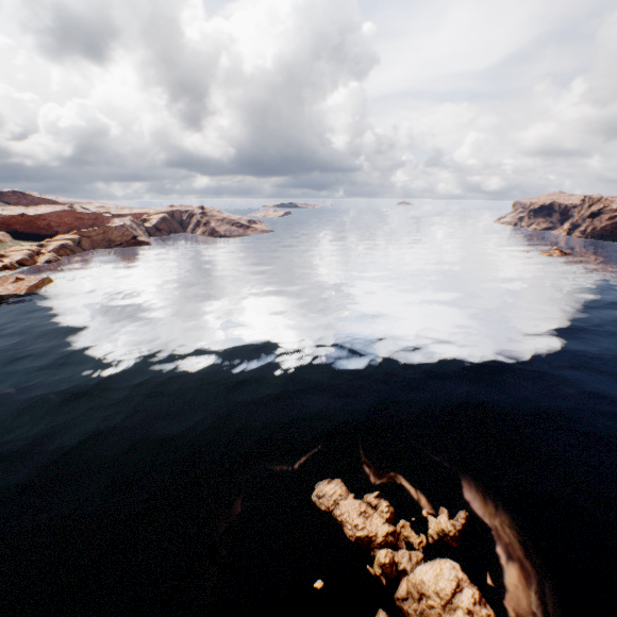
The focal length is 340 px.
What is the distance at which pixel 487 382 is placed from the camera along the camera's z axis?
117 feet

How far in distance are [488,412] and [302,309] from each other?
1307 inches

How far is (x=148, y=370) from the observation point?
38.6m

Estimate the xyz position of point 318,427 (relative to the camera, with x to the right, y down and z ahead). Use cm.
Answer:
(90, 1028, 2918)

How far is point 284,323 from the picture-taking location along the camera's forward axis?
5126 cm

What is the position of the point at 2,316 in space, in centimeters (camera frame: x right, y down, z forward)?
(-4882, 133, 5536)

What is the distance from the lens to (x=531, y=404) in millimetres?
31734

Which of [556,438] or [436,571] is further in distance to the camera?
[556,438]

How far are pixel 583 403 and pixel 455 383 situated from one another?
11.4 meters

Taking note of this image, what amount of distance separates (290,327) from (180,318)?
1788 cm

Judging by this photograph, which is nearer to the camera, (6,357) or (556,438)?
(556,438)

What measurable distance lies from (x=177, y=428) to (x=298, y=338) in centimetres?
2050

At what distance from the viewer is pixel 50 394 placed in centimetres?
3445

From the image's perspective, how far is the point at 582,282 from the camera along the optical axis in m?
71.3

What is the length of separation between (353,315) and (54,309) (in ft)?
165

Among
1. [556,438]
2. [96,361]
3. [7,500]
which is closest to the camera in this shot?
[7,500]

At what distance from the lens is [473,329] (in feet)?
160

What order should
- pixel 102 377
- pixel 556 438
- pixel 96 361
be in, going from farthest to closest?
pixel 96 361
pixel 102 377
pixel 556 438

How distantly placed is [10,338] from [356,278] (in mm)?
59983

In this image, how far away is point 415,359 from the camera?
40502mm

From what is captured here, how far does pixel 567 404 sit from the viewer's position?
3167 cm

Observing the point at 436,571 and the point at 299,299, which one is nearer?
the point at 436,571

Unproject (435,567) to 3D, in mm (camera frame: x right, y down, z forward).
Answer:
(6336, 12899, 16527)
